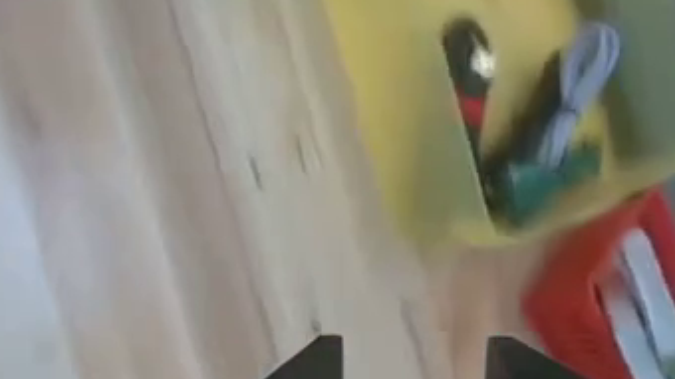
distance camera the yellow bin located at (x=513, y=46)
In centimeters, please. ~42.4 cm
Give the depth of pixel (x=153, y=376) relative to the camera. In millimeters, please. ~242 mm
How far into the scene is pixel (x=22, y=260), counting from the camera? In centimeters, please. ~22.6 cm
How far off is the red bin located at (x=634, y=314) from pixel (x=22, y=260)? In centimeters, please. ~29.0 cm
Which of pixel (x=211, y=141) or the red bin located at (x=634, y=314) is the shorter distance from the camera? pixel (x=211, y=141)
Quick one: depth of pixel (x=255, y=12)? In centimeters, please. ~31.1 cm
